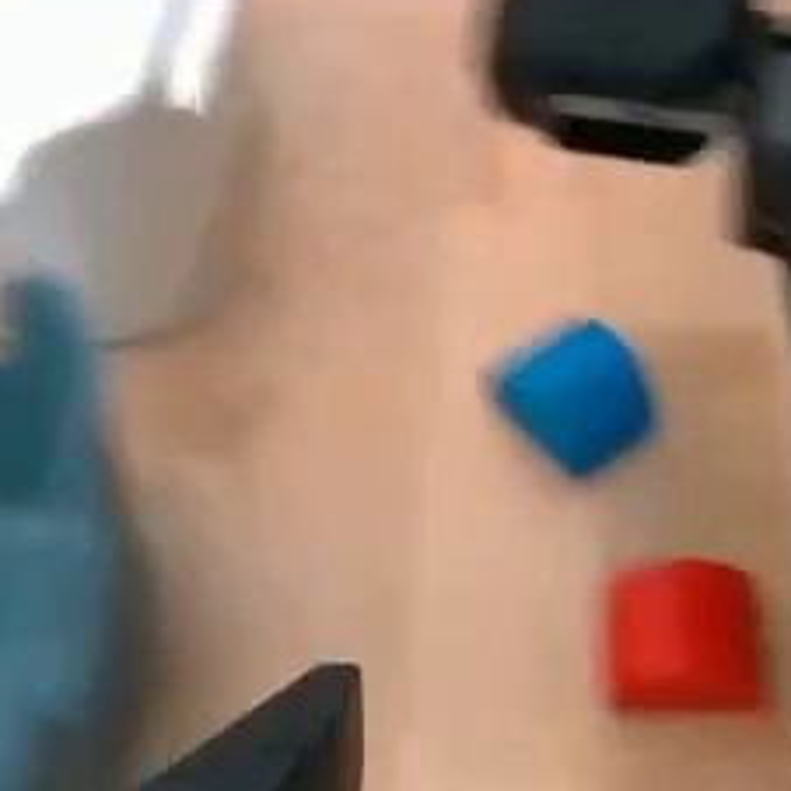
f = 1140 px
Input: How much is the width of the red block?
Output: Roughly 0.035 m.
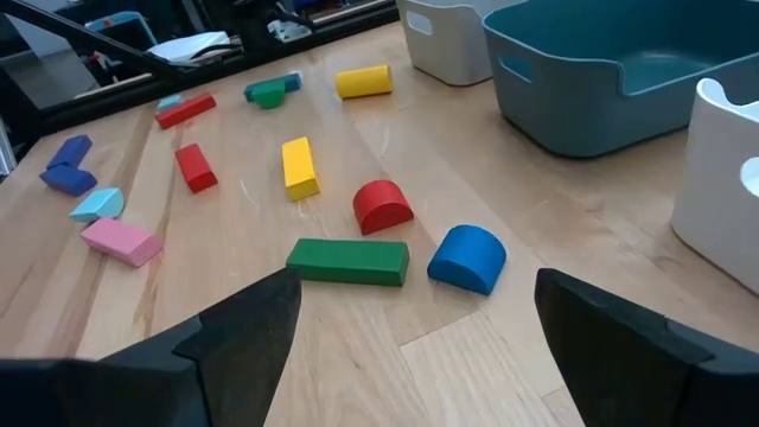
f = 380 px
Input: How much is the width of the green bar at (351, 261)?
Output: Roughly 0.025 m.
